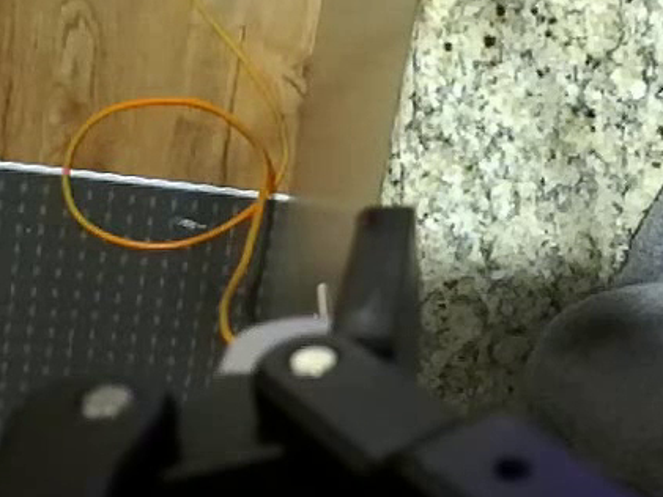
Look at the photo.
Depth comparison of pixel (229, 244) and the speckled stone counter near (578, 76): the farther is pixel (229, 244).
The camera sees pixel (273, 183) at a depth of 61 inches.
The depth at pixel (470, 326) is 26 inches.
The distance from pixel (470, 326) to the speckled stone counter near (578, 76) is 6 inches.
In camera coordinates, pixel (169, 136) has a depth of 60 inches.
